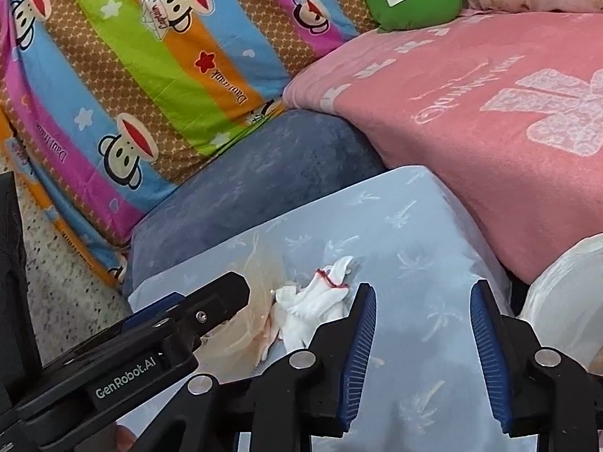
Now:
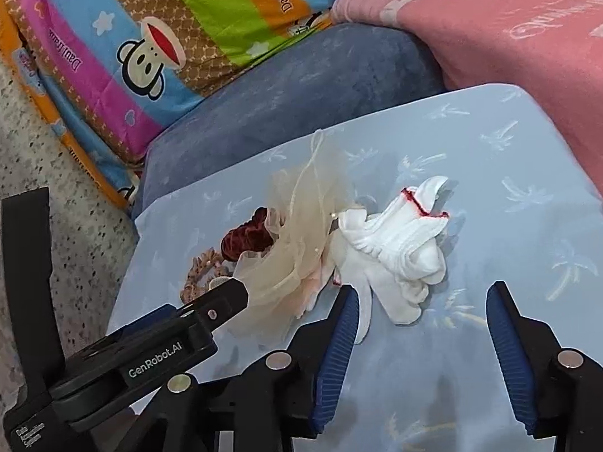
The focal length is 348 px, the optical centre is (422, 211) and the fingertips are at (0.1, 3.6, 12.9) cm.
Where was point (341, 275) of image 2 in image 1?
[283, 333]
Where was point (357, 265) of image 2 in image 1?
[293, 325]
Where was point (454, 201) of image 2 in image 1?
[363, 273]
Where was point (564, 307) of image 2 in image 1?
[434, 346]
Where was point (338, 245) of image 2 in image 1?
[279, 312]
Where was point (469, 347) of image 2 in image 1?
[382, 381]
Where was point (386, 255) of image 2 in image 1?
[308, 317]
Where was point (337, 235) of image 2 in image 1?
[277, 305]
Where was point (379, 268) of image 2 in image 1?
[305, 326]
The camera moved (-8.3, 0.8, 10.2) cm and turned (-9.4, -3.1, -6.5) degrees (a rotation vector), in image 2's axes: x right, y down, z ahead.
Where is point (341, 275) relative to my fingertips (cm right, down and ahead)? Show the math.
Match in image 1: (283, 333)
Lens distortion: too large to triangulate
Depth by eye ≈ 28.5 cm
Right of the camera ≈ -6.8 cm
Down from the camera ≈ 5.4 cm
Offset = (right, down, depth) - fingertips = (-6.8, 5.4, 28.5) - (0.1, 3.6, 12.9) = (-6.9, 1.8, 15.6) cm
Between the fingers? no
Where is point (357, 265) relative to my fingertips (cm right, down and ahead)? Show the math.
Match in image 1: (293, 325)
Lens distortion: too large to triangulate
Depth by eye ≈ 28.4 cm
Right of the camera = (x - centre x) · depth / focal length = (357 - 422) · 28.4 / 348 = -5.3 cm
Down from the camera = (y - centre y) · depth / focal length = (265 - 211) · 28.4 / 348 = 4.4 cm
Offset = (right, down, depth) - fingertips = (-5.3, 4.4, 28.4) - (0.1, 3.6, 12.9) = (-5.4, 0.8, 15.5) cm
Between the fingers? no
